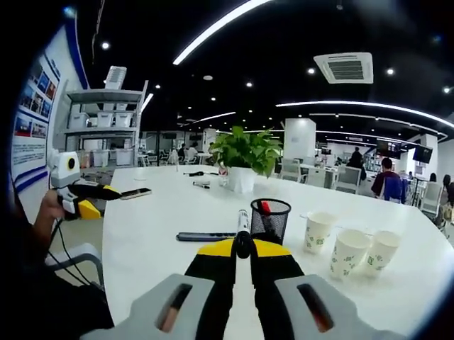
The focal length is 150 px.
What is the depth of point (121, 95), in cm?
152.9
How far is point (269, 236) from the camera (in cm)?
28.5
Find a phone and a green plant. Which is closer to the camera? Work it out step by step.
Phone: at (142, 191), depth ≈ 57.4 cm
Green plant: at (240, 149), depth ≈ 68.9 cm
Compare the depths: 57.4 < 68.9
Closer: phone
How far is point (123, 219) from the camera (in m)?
0.33
